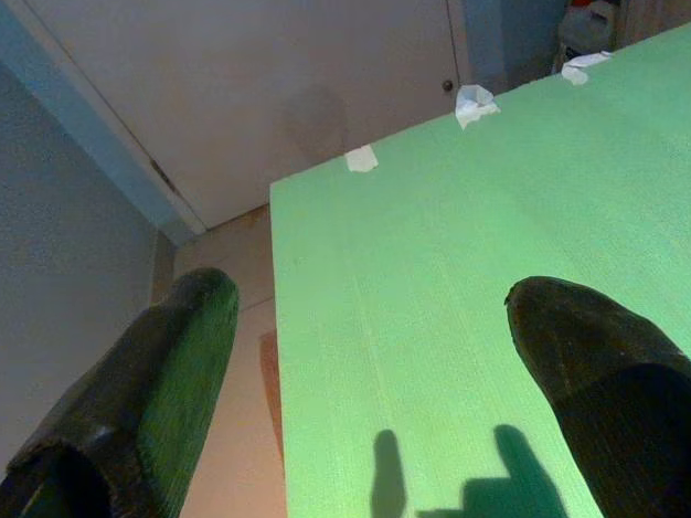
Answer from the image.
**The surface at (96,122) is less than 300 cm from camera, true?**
Yes.

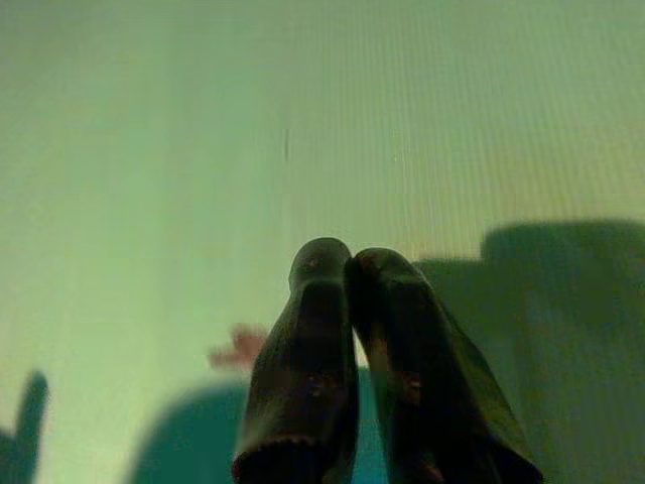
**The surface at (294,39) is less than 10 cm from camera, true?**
No.

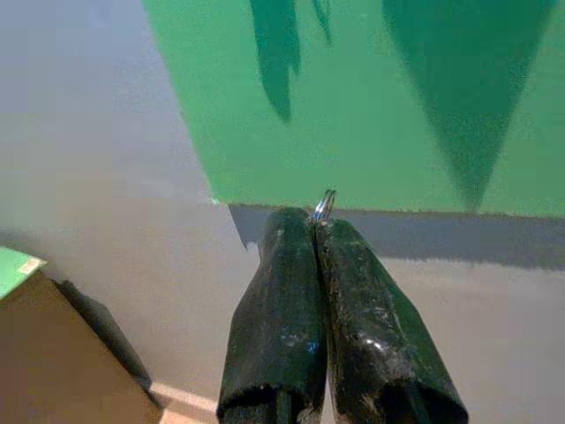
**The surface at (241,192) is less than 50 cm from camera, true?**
Yes.

